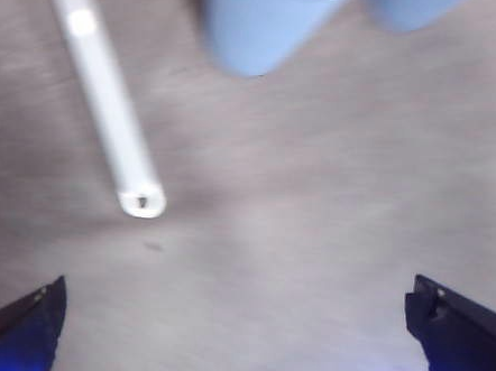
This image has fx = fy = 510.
does the gripper need to shift left to line up with the brush handle near (102,91)
Return JSON.
=> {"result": true}
Would moving the gripper 0.09 m in its pointing direction leave it still before the brush handle near (102,91)? Return JSON.
=> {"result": true}
